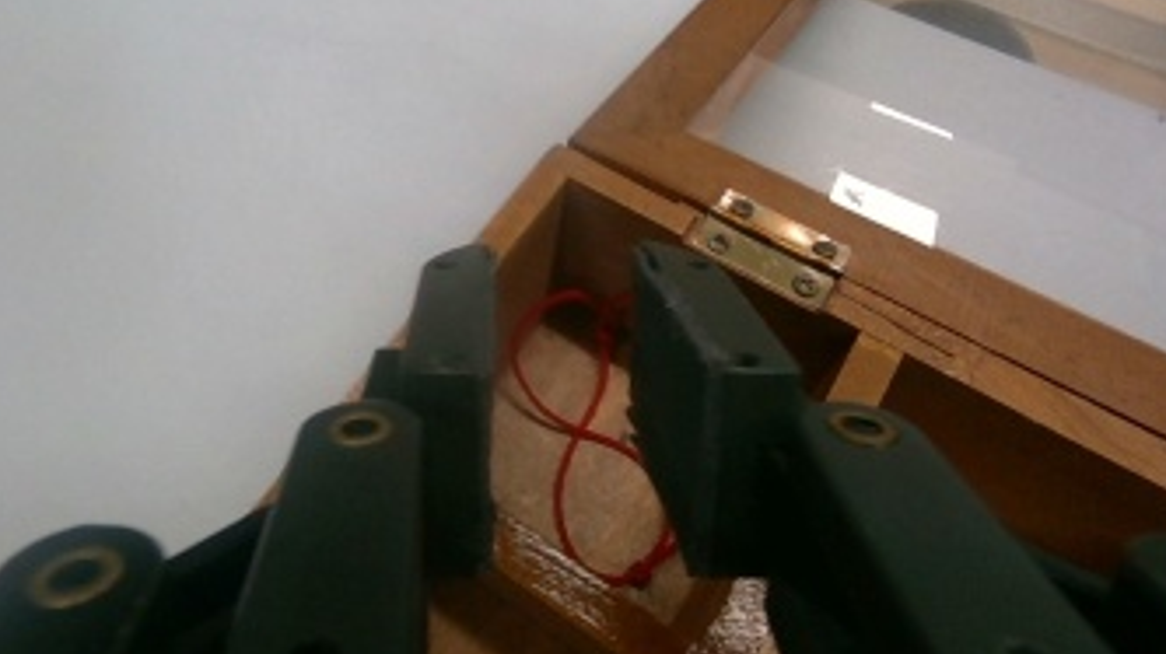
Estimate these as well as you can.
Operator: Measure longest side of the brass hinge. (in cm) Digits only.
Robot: 2.5
